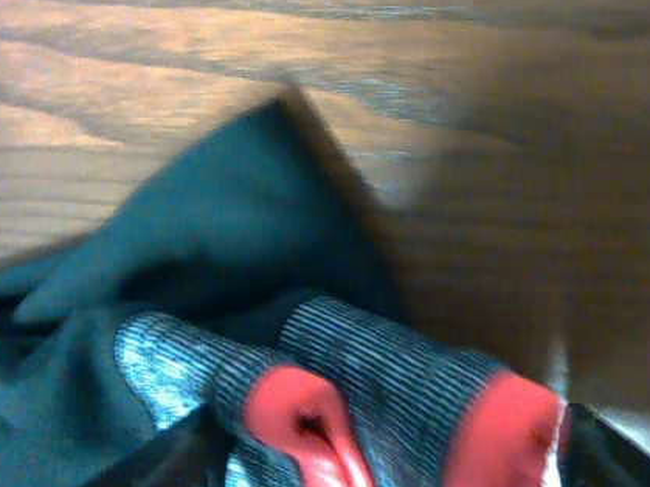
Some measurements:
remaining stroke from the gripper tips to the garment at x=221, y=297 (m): 0.033
